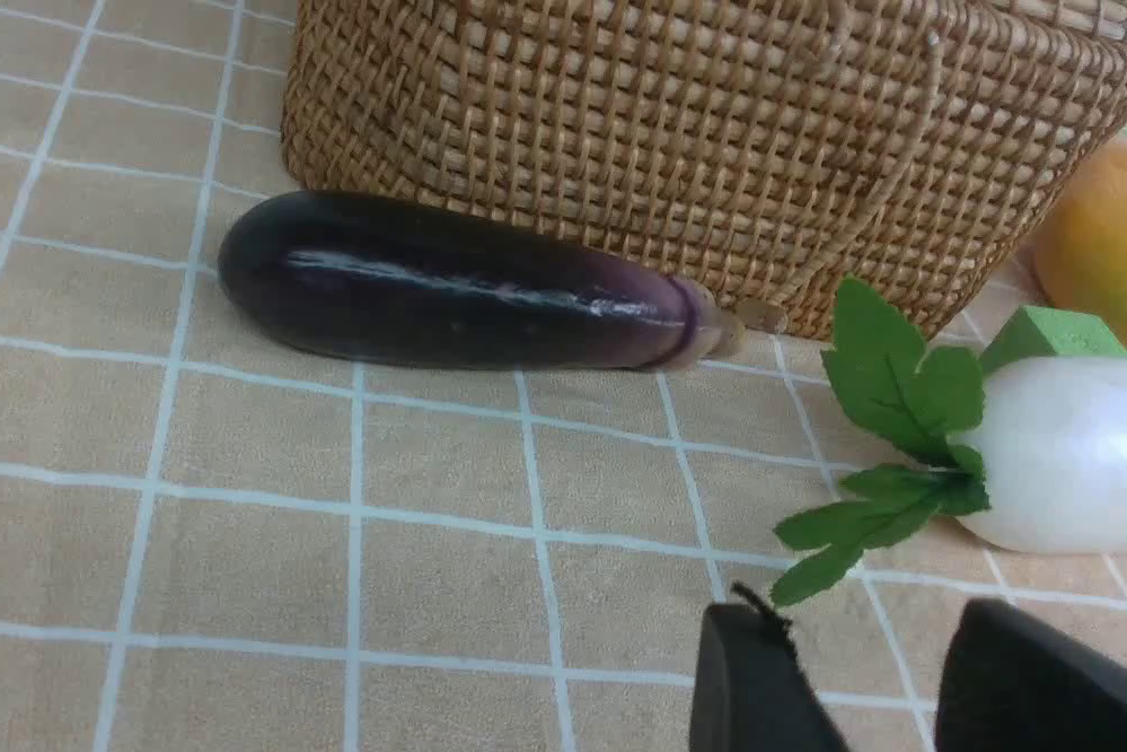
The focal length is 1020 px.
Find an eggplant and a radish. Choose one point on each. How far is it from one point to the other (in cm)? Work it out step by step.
Eggplant: at (459, 282), depth ≈ 27.0 cm
Radish: at (1080, 452), depth ≈ 27.1 cm
Gap in the image plane ≈ 17.0 cm
Depth gap = 27.1 − 27.0 = 0.1 cm
Total distance = √(gap in the image plane² + depth gap²) = √(17.0² + 0.1²) = 17.0 cm
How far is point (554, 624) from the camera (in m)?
0.241
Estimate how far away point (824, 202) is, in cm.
30.8
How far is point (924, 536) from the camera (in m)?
0.302
